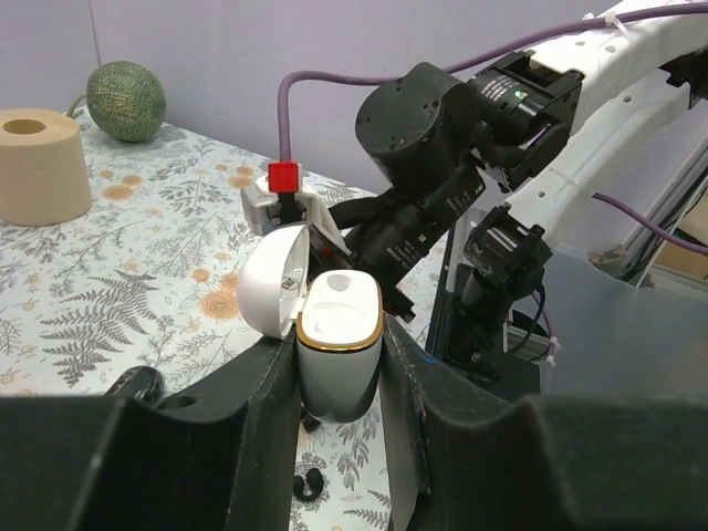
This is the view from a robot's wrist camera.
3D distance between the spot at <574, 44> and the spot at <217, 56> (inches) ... 24.6
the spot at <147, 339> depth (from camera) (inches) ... 17.1
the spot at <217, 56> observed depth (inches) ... 30.0
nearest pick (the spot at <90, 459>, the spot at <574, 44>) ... spot at <90, 459>
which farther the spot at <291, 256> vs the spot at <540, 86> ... spot at <540, 86>
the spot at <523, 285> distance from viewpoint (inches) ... 18.5
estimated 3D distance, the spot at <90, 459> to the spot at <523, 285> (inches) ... 19.2
